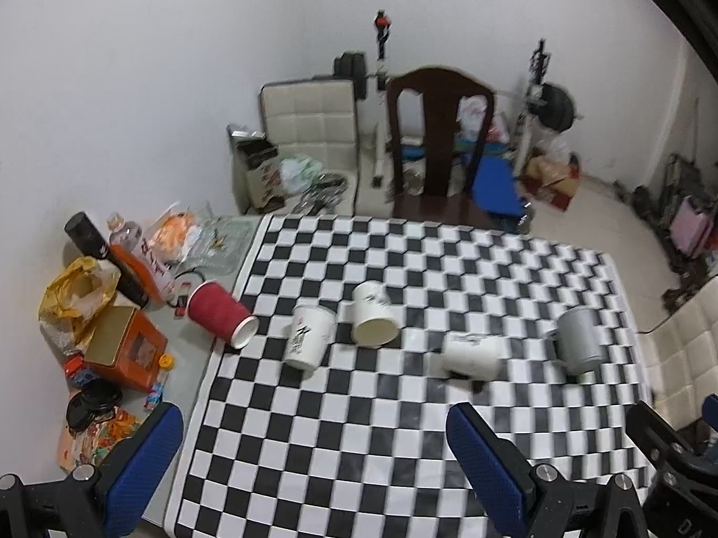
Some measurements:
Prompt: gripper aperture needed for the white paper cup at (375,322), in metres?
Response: around 0.063 m

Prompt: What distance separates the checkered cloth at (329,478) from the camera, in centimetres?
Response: around 40.9 cm

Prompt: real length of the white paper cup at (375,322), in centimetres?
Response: around 10.6 cm

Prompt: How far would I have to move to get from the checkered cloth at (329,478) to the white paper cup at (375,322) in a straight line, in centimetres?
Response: around 23.7 cm

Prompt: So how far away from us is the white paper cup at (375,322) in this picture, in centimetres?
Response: around 47.1 cm

